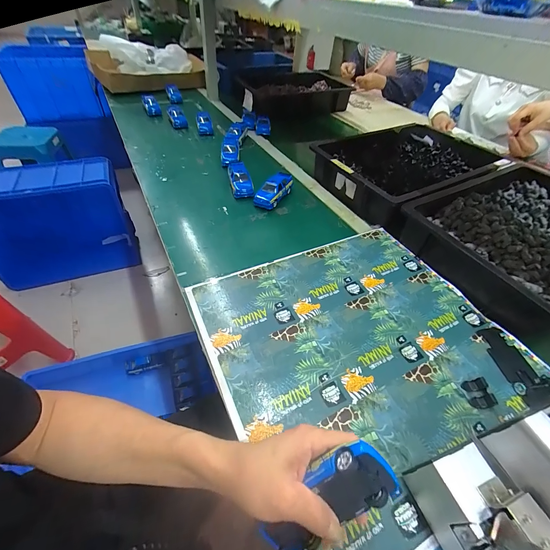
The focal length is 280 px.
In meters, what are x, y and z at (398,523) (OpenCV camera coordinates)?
(0.129, 0.261, 0.293)

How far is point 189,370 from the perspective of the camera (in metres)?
1.005

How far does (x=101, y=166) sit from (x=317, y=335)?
151.7 centimetres

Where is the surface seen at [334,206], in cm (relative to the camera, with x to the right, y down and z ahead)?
(15.4, -17.6, 71.6)

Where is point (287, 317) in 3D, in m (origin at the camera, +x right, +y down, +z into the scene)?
(0.021, 0.071, 0.467)

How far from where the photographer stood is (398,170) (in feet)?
2.453

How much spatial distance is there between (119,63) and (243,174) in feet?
5.340

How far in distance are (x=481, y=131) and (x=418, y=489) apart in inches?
56.05

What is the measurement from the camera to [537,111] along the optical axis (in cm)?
83.2

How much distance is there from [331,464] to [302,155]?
1.347 meters

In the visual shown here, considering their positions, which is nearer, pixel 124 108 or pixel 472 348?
pixel 472 348

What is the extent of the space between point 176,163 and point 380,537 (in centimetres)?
94.5

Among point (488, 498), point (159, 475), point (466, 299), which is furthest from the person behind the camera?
point (466, 299)

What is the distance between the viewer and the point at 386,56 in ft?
4.690

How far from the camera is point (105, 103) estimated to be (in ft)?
6.584

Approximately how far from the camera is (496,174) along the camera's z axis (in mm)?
676

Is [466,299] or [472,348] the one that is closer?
[472,348]

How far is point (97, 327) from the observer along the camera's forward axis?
132.2 cm

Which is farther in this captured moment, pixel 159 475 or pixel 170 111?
pixel 170 111

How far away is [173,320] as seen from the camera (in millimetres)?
1365

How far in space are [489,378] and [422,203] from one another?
0.336m

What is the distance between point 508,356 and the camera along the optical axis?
434 millimetres

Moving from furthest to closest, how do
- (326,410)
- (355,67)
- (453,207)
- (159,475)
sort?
(355,67)
(453,207)
(326,410)
(159,475)
